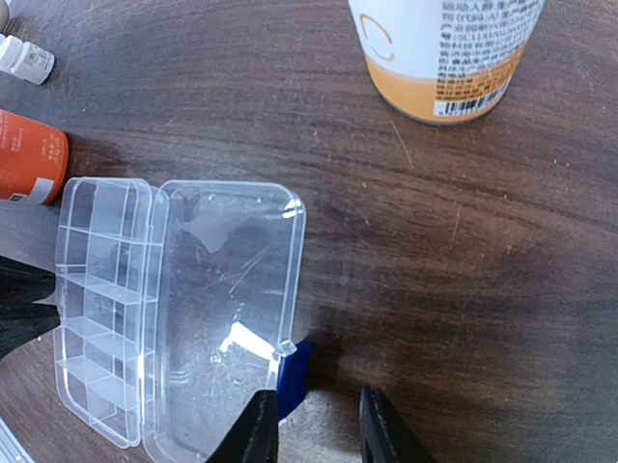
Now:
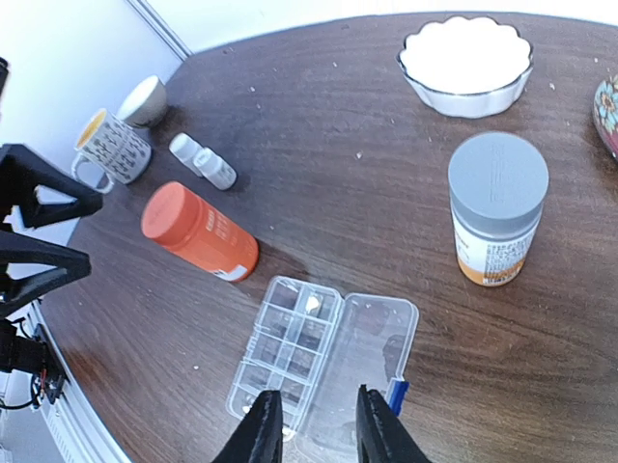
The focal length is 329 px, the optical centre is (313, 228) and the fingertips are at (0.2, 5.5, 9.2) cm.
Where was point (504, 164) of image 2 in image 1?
out of view
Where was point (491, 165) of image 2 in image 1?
out of view
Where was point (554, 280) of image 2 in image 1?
[572, 112]
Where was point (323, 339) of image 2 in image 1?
[142, 271]
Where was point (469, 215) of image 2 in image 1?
out of view
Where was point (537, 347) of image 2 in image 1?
[561, 247]
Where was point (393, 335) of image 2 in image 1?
[263, 248]
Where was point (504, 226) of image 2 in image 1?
out of view
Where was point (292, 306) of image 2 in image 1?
[88, 222]
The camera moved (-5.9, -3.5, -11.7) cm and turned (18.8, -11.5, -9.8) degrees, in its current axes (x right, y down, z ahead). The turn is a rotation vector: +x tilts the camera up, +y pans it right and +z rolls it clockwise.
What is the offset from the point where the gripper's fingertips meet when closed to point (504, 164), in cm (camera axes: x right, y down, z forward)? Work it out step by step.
In image 1: out of view, so can't triangulate
Depth by eye: about 13.8 cm
Right of the camera: about 9.2 cm
Down from the camera: about -3.1 cm
Offset = (right, down, depth) - fingertips = (9.2, -3.1, 13.8) - (0.2, 5.5, 9.2) = (9.0, -8.6, 4.6) cm
Between the fingers? no
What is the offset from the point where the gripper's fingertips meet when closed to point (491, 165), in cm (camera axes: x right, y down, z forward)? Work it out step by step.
In image 1: out of view, so can't triangulate
Depth by eye: about 14.0 cm
Right of the camera: about 8.6 cm
Down from the camera: about -3.1 cm
Offset = (right, down, depth) - fingertips = (8.6, -3.1, 14.0) - (0.2, 5.5, 9.2) = (8.4, -8.6, 4.8) cm
Between the fingers? no
